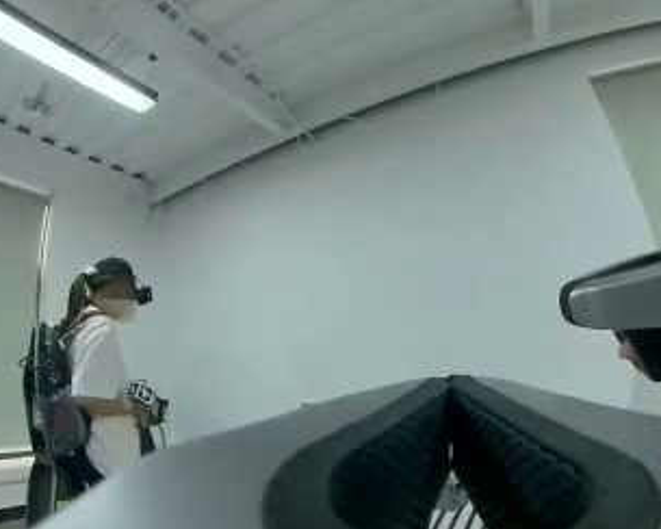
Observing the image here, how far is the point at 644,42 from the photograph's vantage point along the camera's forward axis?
110.4 centimetres

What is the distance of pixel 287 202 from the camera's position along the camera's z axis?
2.482 meters

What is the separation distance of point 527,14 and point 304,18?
133.1 centimetres

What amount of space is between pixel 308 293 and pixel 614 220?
1.932m

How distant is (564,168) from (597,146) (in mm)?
238

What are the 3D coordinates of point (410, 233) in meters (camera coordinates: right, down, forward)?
(0.469, -0.182, 1.904)

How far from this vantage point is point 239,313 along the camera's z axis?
104.25 inches

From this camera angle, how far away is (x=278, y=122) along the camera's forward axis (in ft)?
7.401

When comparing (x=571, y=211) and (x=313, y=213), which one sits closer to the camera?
(x=571, y=211)

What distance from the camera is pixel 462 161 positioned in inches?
68.95

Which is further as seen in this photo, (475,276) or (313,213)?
(313,213)

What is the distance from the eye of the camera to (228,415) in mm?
2657

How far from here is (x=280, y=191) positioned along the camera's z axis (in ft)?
8.324

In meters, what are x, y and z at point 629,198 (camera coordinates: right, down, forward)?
(1.525, -0.303, 1.195)

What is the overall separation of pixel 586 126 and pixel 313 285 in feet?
6.550

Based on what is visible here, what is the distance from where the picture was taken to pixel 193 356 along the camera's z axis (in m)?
2.943

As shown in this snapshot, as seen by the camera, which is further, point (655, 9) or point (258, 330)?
point (258, 330)

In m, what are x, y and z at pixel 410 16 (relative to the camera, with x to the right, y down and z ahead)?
(0.369, -1.403, 1.493)

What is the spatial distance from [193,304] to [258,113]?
174.7 cm

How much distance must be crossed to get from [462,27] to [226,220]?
234.4cm

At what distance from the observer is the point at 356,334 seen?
2054 mm
